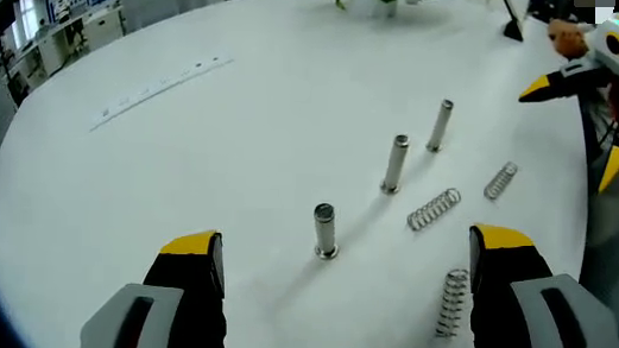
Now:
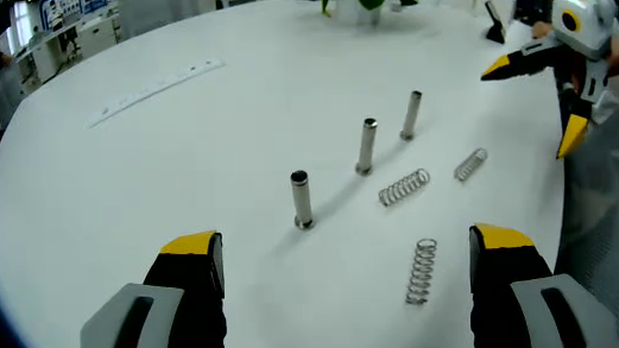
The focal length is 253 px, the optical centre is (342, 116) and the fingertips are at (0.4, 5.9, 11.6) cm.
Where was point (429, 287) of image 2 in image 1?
[458, 320]
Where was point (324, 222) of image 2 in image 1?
[348, 249]
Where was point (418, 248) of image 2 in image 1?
[449, 278]
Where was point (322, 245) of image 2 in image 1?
[346, 275]
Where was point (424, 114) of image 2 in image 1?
[452, 123]
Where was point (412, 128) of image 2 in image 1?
[440, 140]
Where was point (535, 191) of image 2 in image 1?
[567, 212]
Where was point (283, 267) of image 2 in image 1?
[304, 298]
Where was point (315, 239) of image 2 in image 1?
[338, 269]
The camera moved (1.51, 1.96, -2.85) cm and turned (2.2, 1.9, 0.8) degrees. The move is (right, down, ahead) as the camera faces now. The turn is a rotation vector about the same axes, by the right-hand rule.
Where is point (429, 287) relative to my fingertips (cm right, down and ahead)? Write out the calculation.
Match in image 1: (458, 320)
Lens distortion: too large to triangulate
Depth ≈ 14.7 cm
Right of the camera ≈ 6.4 cm
Down from the camera ≈ 12.6 cm
Offset = (right, down, depth) - fingertips = (6.4, 12.6, 14.7) - (0.4, 5.9, 11.6) = (6.0, 6.7, 3.1) cm
Between the fingers? no
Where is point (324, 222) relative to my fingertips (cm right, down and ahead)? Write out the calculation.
Match in image 1: (348, 249)
Lens distortion: too large to triangulate
Depth ≈ 19.6 cm
Right of the camera ≈ -1.4 cm
Down from the camera ≈ 8.7 cm
Offset = (right, down, depth) - fingertips = (-1.4, 8.7, 19.6) - (0.4, 5.9, 11.6) = (-1.8, 2.8, 8.0) cm
Between the fingers? no
